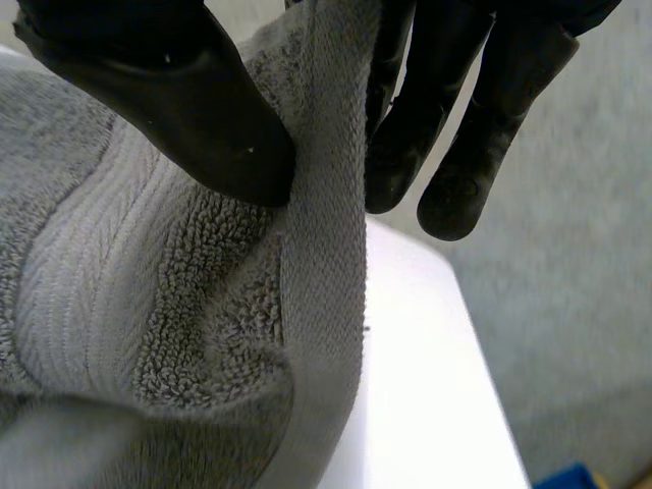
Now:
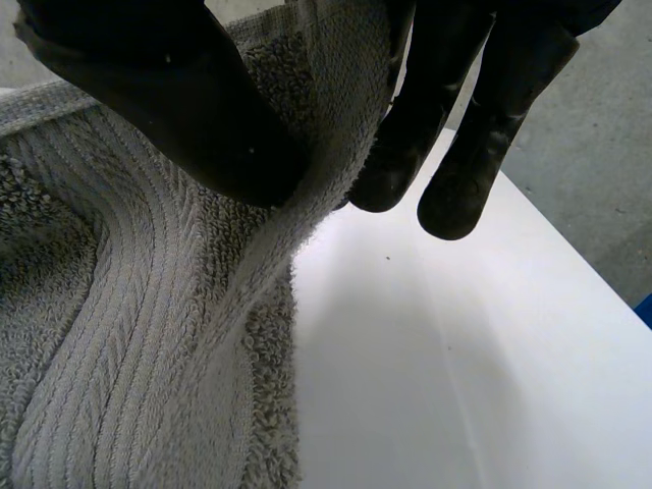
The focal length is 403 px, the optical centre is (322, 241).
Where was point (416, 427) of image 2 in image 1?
out of view
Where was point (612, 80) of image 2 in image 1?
[593, 265]
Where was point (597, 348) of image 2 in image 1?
out of view
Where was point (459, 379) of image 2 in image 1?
out of view
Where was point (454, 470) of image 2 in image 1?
out of view
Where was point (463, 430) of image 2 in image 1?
out of view
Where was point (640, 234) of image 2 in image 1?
[578, 408]
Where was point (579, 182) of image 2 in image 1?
[538, 342]
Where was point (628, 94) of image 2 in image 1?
[602, 281]
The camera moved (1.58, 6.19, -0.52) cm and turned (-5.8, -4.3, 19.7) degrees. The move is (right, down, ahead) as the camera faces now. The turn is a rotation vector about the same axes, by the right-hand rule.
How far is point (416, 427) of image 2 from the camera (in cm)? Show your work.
Same point in image 1: out of view, so can't triangulate
Depth by eye: about 15.8 cm
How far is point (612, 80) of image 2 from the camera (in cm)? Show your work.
Same point in image 1: (593, 265)
Lens distortion: small
With the camera's turn undone = (593, 265) rotated by (5.8, 4.3, -19.7) degrees = (627, 121)
Shift in y = 121 - 80 = 41 px
Pixels from centre = 121 - 241 = -120 px
Depth = (focal length * move down - pixels from centre * move ahead) / shift = (403 * 6.19 - (-120) * (-0.52)) / 41 = (2494.57 - 62.4) / 41 = 2432.17 / 41 = 59.3 cm
